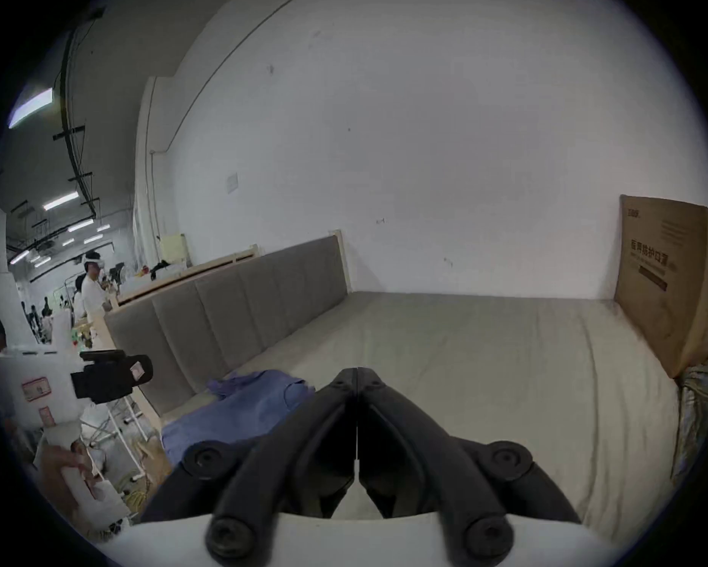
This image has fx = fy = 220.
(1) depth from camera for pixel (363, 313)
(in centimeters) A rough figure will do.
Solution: 100
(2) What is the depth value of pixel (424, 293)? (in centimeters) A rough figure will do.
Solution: 110
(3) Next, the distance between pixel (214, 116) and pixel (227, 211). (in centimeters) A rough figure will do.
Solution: 113
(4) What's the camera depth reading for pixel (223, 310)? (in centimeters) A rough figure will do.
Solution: 66
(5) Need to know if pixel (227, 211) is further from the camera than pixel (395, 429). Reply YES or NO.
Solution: YES.
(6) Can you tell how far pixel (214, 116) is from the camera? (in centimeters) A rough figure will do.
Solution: 151
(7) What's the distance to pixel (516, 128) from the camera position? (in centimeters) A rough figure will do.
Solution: 59
